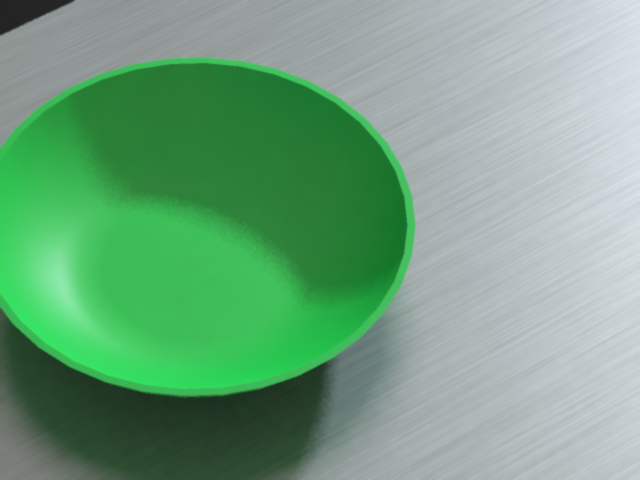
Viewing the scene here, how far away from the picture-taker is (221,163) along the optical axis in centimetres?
110.5

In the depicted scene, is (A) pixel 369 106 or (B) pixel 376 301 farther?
(A) pixel 369 106

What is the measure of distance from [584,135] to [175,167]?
164 mm

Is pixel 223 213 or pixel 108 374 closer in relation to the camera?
pixel 108 374

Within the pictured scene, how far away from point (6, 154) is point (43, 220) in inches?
1.13

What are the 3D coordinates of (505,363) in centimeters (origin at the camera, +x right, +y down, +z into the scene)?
(6.9, 4.6, 105.5)

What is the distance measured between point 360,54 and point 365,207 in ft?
0.323

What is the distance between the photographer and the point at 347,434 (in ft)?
3.387

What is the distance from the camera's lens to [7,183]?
1.070 metres

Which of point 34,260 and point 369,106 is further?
point 369,106

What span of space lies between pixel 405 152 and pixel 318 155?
42 mm

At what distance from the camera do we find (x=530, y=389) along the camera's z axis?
3.437 ft

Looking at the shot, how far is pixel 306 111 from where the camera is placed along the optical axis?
109.8cm

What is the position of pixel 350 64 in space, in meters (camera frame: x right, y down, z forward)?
(0.012, -0.071, 1.150)

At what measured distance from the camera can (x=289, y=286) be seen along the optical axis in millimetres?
1070

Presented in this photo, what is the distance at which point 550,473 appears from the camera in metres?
1.024

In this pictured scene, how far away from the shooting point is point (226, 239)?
3.557 feet
